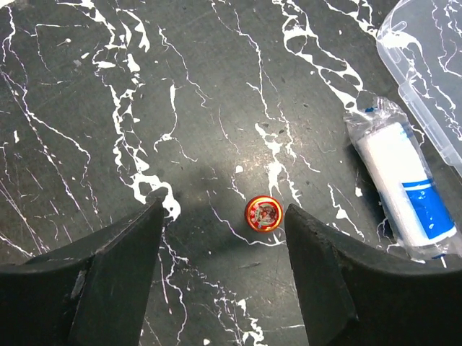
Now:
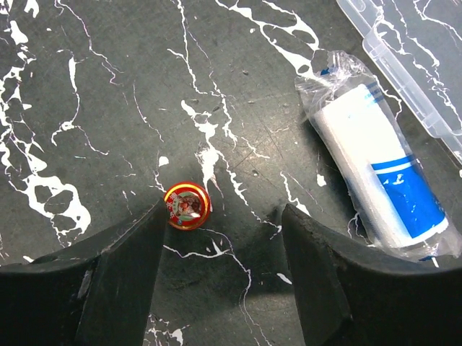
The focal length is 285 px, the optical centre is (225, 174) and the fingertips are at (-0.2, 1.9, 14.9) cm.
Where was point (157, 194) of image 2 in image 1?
[233, 194]
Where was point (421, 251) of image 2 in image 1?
[435, 249]
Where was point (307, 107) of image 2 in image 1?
[352, 135]
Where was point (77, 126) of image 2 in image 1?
[174, 138]
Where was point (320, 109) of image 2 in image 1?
[362, 137]
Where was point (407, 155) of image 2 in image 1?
[428, 178]
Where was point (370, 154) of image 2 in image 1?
[401, 175]
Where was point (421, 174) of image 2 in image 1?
[438, 193]
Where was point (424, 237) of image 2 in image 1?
[438, 239]
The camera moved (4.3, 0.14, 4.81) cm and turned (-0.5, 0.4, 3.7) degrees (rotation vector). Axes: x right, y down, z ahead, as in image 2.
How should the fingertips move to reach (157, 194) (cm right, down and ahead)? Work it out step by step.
Same point in image 1: (233, 194)
Lens distortion: small
Without the rotation = (233, 194) rotated by (0.5, -0.4, -3.7) degrees = (232, 191)
Shift in x = 232 − 157 = 75 px
Pixels from centre = 232 − 225 = 7 px
Depth = (focal length × move right − pixels from centre × move ahead) / shift = (285 × 4.3 − 7 × 4.81) / 75 = (1225.5 − 33.67) / 75 = 1191.83 / 75 = 15.9 cm
Right of the camera = (x − centre x) × depth / focal length = (157 − 225) × 15.9 / 285 = -3.8 cm
Down from the camera = (y − centre y) × depth / focal length = (194 − 174) × 15.9 / 285 = 1.1 cm
From the fingertips = (right, down, depth) − fingertips = (-3.8, 1.1, 15.9) − (-0.2, 1.9, 14.9) = (-3.6, -0.8, 1.0) cm
If I closed now, would that point be between the fingertips? maybe
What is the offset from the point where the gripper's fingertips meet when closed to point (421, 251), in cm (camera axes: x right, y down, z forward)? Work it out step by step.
Same point in image 1: (435, 249)
Lens distortion: small
Without the rotation = (435, 249) rotated by (0.5, -0.4, -3.7) degrees = (436, 232)
Shift in y = 232 − 251 = -19 px
Pixels from centre = 232 − 174 = 58 px
Depth = (focal length × move down − pixels from centre × move ahead) / shift = (285 × 0.14 − 58 × 4.81) / (-19) = (39.9 − 278.98) / (-19) = -239.08 / (-19) = 12.6 cm
Right of the camera = (x − centre x) × depth / focal length = (421 − 225) × 12.6 / 285 = 8.7 cm
Down from the camera = (y − centre y) × depth / focal length = (251 − 174) × 12.6 / 285 = 3.4 cm
From the fingertips = (right, down, depth) − fingertips = (8.7, 3.4, 12.6) − (-0.2, 1.9, 14.9) = (8.9, 1.5, -2.3) cm
If I closed now, would that point be between the fingertips? no
